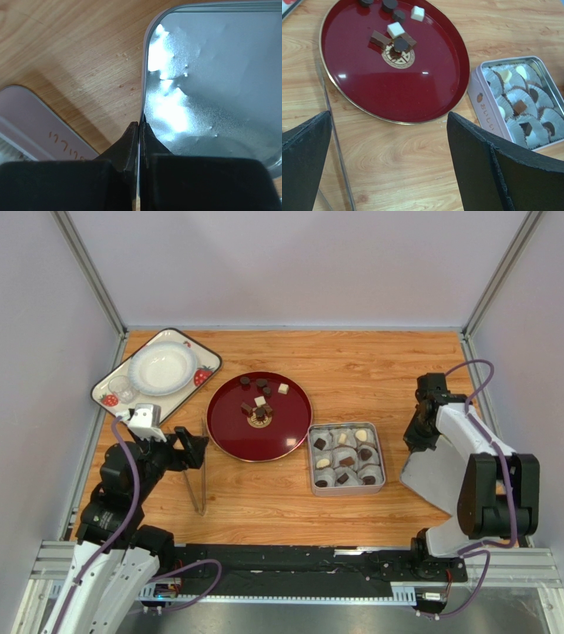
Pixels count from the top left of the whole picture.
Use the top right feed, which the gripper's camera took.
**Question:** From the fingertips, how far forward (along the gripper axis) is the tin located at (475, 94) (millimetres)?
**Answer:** 196

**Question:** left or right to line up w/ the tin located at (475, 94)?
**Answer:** right

